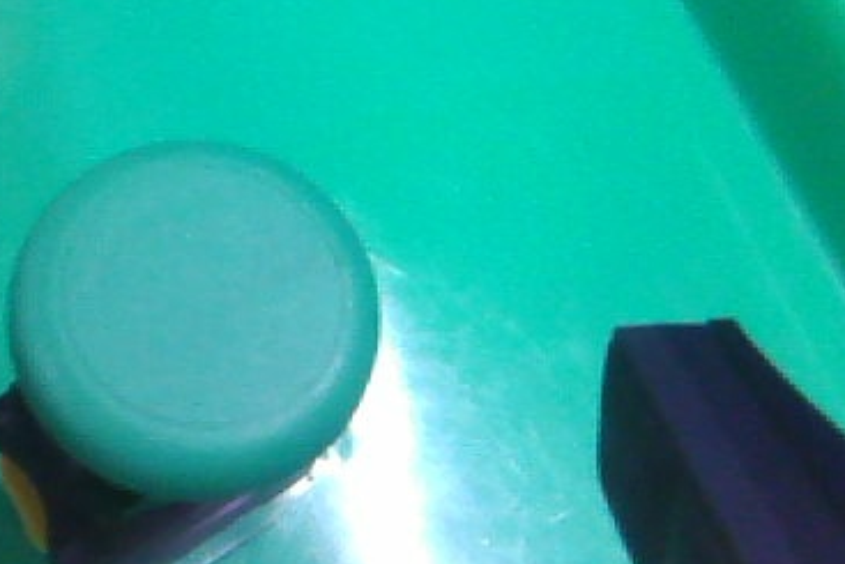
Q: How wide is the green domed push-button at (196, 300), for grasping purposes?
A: ~37 mm
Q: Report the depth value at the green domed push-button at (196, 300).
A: ~115 mm
